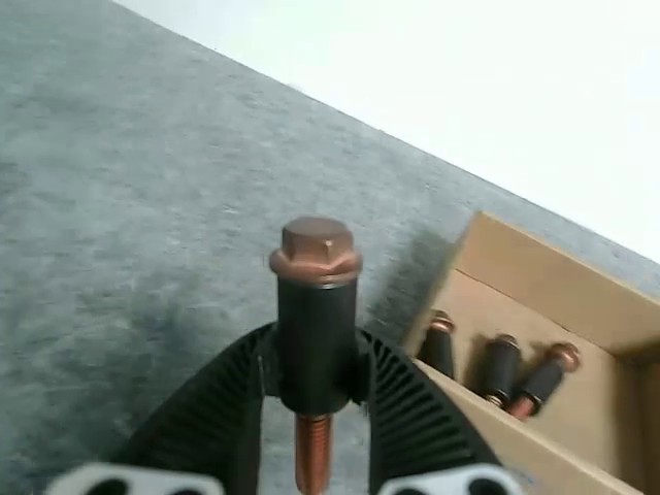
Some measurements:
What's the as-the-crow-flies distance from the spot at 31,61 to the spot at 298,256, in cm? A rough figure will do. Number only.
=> 37
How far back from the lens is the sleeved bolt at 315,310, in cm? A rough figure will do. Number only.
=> 11
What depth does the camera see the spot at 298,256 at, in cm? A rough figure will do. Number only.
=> 11
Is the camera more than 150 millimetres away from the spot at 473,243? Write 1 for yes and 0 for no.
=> 1
